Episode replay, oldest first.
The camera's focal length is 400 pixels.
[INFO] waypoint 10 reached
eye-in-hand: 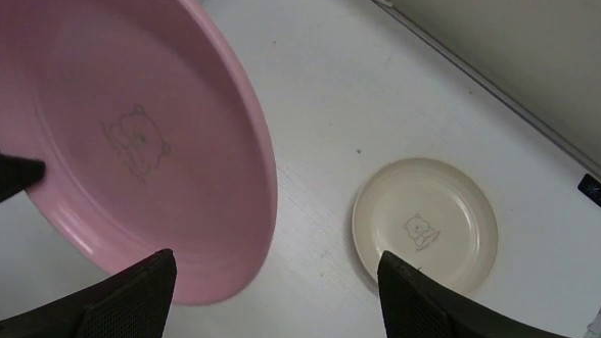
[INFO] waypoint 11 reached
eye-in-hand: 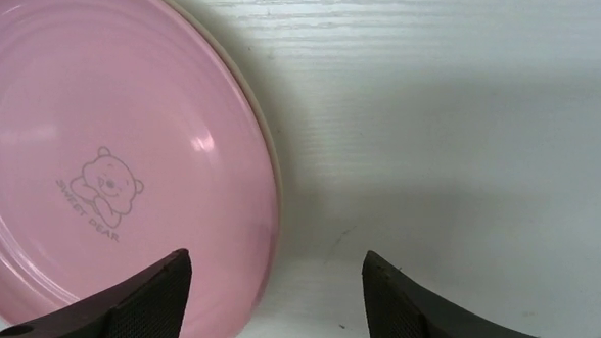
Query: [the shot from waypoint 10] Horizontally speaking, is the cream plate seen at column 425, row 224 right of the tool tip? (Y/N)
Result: Y
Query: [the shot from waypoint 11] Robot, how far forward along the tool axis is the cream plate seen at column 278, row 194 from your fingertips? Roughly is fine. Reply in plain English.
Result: Around 46 millimetres to go.
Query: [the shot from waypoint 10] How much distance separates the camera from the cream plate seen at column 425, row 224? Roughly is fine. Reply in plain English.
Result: Close to 542 millimetres.
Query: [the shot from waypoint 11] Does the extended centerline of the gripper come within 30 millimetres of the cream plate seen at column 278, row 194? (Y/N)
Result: Y
